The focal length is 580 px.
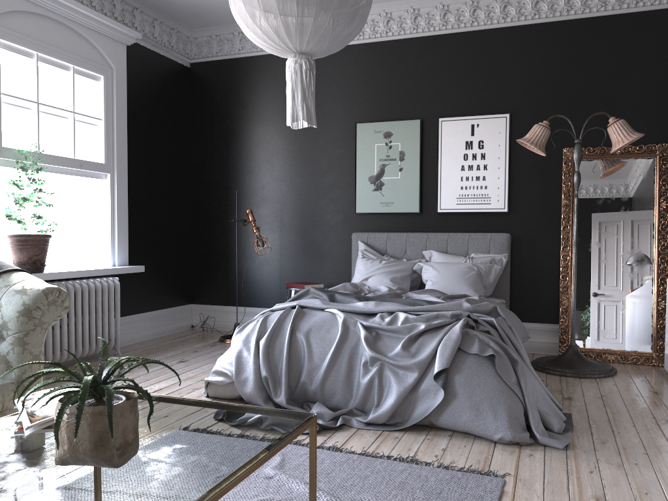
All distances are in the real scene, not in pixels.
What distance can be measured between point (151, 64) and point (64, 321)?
3333 mm

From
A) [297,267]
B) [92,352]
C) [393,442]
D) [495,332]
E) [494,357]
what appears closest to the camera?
[393,442]

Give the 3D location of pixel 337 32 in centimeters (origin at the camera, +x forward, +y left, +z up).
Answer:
(301, -2, 120)

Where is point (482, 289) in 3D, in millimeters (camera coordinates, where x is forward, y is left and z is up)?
(5813, -1492, -274)

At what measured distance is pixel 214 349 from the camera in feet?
20.8

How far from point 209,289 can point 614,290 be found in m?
4.85

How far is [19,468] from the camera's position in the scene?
1704 mm

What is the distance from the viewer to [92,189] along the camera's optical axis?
635 cm

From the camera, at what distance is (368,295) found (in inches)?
206

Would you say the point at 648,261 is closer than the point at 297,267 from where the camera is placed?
Yes

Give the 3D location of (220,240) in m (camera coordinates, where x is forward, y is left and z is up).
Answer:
(7.59, 1.49, 0.28)

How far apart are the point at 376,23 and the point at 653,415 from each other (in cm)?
497

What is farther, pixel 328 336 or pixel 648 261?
pixel 648 261

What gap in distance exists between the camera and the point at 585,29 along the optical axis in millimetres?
5976

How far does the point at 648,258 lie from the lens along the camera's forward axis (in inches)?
226

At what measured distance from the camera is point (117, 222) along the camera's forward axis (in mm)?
6229

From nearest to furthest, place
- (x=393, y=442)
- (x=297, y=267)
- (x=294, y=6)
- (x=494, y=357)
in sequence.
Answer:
(x=294, y=6), (x=393, y=442), (x=494, y=357), (x=297, y=267)

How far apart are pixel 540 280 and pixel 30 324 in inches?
193

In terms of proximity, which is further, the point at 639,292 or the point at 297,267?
the point at 297,267

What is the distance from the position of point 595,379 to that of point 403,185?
9.48ft

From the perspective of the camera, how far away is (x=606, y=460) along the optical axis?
10.7ft

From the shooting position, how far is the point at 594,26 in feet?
19.5

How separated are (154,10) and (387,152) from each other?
10.5 feet
